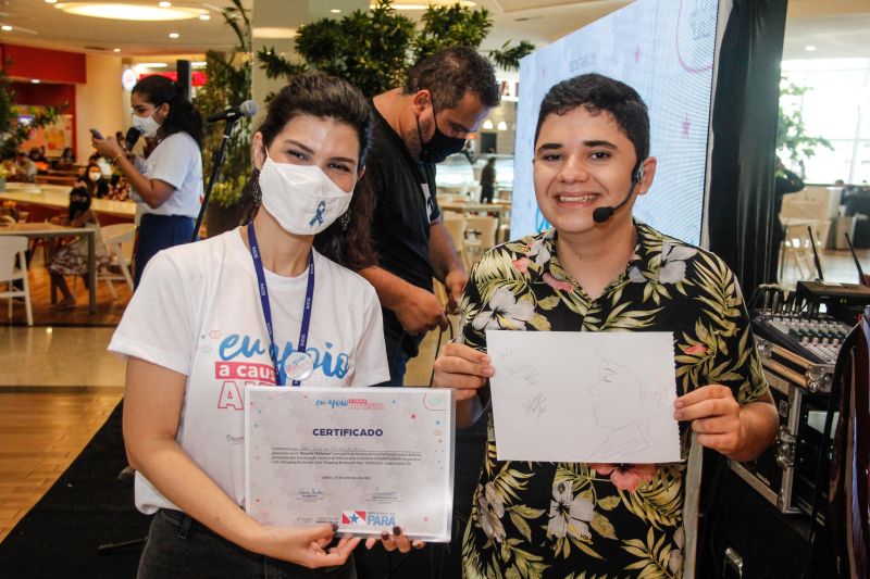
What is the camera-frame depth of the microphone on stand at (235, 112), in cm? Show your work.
Edges: (208, 122), (256, 103)
Real span across the line of sight ~ 18.5 cm
Span in pixels = sqrt((256 - 208)**2 + (122 - 103)**2) = 52 px
Focal length ~ 770 px
Distance from the camera = focal length * real span / span in pixels = 770 * 18.5 / 52 = 273.9 cm
